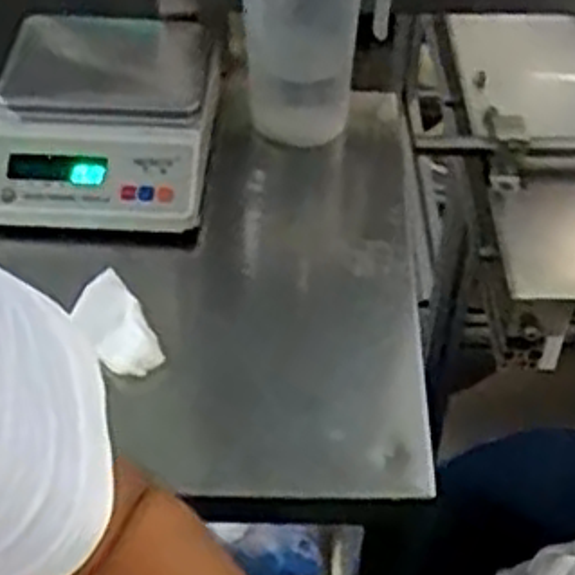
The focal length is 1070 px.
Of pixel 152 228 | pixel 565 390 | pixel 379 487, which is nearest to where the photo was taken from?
pixel 379 487

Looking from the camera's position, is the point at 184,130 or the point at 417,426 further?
the point at 184,130

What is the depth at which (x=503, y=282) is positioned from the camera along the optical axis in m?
0.936

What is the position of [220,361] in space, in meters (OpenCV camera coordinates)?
(-0.053, 0.059, 0.850)

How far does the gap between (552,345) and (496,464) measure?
13.32 inches

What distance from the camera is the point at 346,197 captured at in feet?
3.362

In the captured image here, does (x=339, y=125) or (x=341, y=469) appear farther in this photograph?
(x=339, y=125)

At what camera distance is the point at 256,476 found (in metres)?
0.751

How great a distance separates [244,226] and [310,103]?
5.91 inches

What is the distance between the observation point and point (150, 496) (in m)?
0.451

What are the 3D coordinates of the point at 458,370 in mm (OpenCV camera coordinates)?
(215, 104, 1338)

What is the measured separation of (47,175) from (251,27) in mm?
230

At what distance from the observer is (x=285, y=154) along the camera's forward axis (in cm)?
103.2

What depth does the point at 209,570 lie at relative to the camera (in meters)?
0.423

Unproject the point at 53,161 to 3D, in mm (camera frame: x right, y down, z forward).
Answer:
(-201, -108, 928)

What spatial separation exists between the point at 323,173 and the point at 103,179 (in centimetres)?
21.9

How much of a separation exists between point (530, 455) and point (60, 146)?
660 millimetres

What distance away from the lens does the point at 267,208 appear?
1.044 meters

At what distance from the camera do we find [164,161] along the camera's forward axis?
0.908m

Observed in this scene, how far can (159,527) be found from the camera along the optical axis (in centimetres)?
44.2

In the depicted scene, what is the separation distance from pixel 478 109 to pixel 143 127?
0.373m

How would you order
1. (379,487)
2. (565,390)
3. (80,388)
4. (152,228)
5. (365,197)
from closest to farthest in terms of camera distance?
(80,388)
(379,487)
(152,228)
(365,197)
(565,390)

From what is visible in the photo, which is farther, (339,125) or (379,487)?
(339,125)
